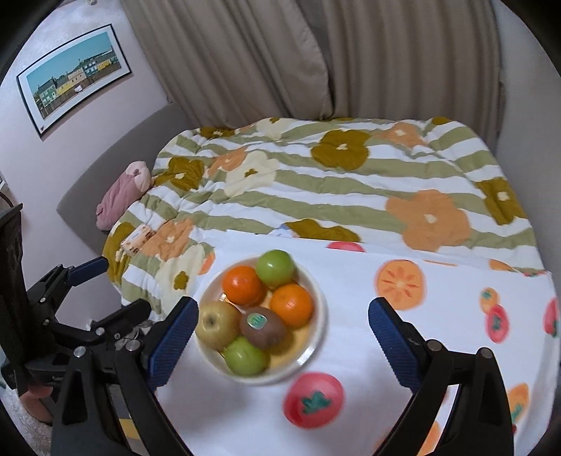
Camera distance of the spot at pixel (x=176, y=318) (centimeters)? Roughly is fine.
9 centimeters
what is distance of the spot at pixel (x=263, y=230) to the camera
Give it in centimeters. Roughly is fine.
70 centimeters
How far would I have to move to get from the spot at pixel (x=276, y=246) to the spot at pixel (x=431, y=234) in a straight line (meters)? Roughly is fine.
0.43 meters
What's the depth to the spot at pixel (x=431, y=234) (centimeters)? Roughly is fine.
49 centimeters
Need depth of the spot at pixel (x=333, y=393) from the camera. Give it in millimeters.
218 millimeters
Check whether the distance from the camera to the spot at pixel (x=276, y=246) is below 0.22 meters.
No
